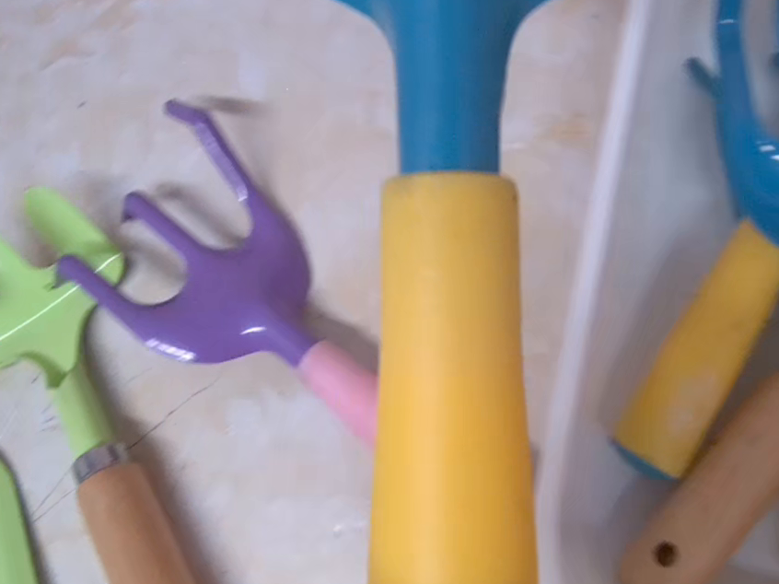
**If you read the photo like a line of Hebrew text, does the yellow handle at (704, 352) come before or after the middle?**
Before

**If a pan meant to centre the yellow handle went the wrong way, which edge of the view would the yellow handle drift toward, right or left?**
Right

